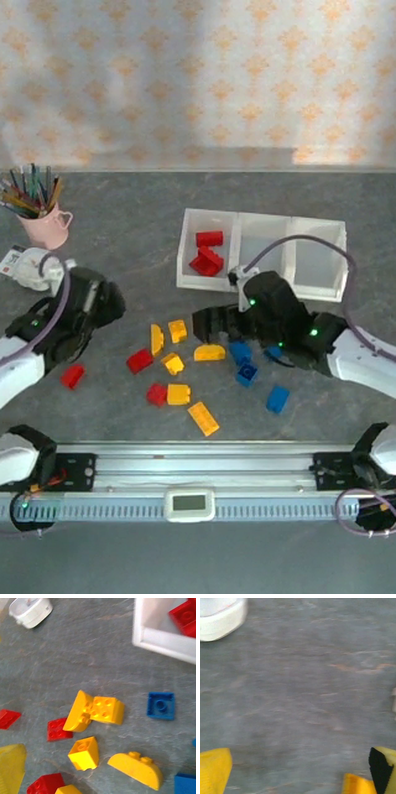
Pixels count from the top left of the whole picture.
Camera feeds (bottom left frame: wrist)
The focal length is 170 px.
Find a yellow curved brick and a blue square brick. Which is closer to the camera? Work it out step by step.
Yellow curved brick: at (135, 768), depth ≈ 19.0 cm
Blue square brick: at (160, 705), depth ≈ 21.7 cm
Depths: 19.0 < 21.7
Answer: yellow curved brick
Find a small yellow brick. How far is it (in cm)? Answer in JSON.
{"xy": [83, 753], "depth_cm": 22.5}
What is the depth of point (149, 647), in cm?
23.6
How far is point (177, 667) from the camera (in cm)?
24.1
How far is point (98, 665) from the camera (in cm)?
30.3
